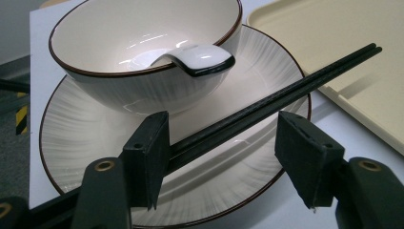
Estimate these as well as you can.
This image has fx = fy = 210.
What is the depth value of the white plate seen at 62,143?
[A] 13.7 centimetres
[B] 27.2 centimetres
A
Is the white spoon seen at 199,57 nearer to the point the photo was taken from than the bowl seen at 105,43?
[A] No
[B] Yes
B
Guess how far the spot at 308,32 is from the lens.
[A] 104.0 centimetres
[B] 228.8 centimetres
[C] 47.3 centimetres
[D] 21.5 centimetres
D
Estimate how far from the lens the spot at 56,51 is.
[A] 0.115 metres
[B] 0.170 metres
A
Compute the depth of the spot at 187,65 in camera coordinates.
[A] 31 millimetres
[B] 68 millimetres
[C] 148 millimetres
B
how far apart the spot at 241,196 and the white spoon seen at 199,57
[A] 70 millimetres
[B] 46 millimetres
A
